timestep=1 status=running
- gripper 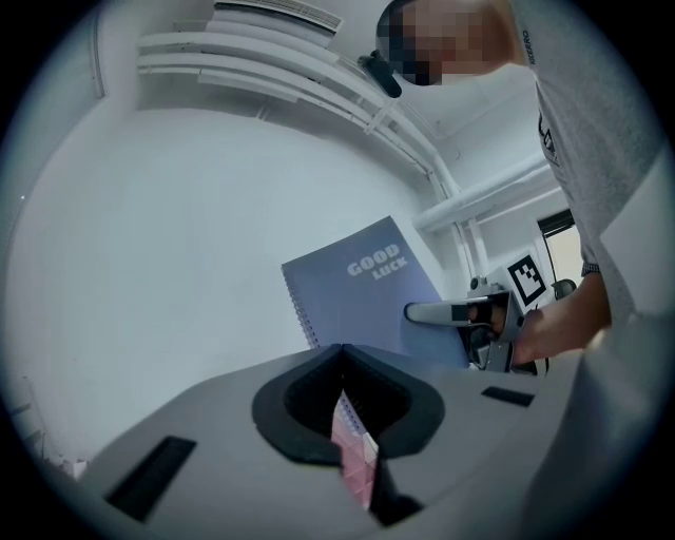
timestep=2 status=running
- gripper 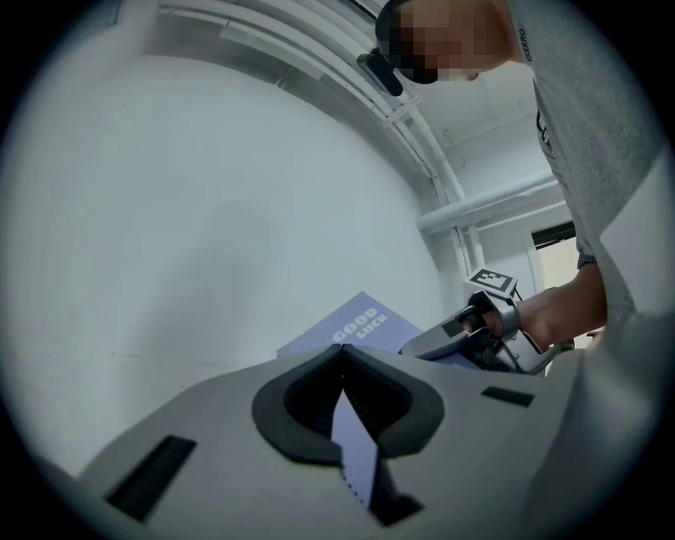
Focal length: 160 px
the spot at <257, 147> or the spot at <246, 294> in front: the spot at <246, 294>
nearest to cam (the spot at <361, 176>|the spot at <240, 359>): the spot at <240, 359>
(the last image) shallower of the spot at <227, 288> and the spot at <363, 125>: the spot at <227, 288>
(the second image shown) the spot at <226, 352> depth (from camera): 13.4in
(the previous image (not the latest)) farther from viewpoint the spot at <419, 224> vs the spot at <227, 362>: the spot at <419, 224>
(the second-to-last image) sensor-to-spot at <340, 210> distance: 41.8in
